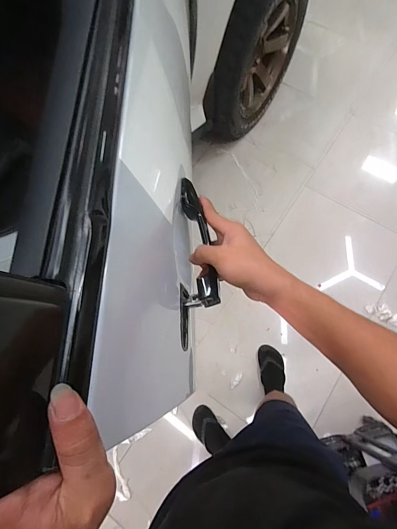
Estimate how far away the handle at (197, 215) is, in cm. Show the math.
Opposite edges: (187, 178), (209, 307)
Physical span ~ 18.1 cm
Apparent span = sqrt((209 - 187)**2 + (307 - 178)**2) = 131 px
Focal length ~ 300 px
Depth = focal length * physical span / apparent span = 300 * 18.1 / 131 = 41.5 cm
